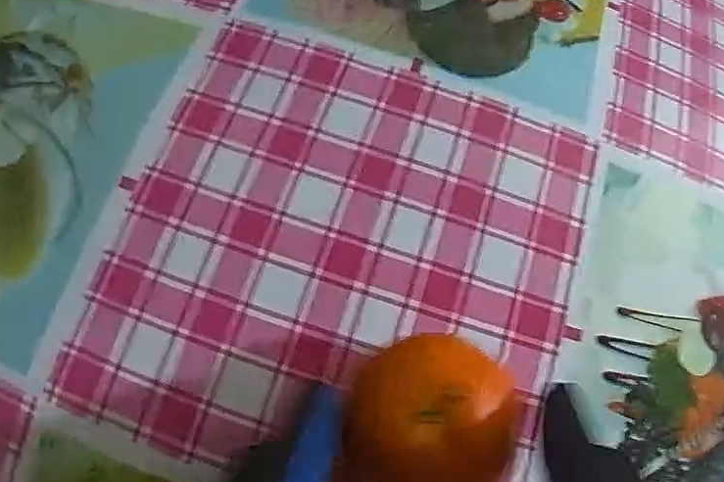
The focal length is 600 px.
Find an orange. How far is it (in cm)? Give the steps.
Position in the image: (428, 411)
Edges: (344, 412), (514, 434)
Size in the image = sqrt((514 - 344)^2 + (434 - 412)^2) = 171 px
True size: about 3.3 cm
Distance = focal length * true size / size in the image = 600 * 3.3 / 171 = 11.6 cm
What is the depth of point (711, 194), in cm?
18.6
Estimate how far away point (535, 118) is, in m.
0.18
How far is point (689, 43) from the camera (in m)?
0.21
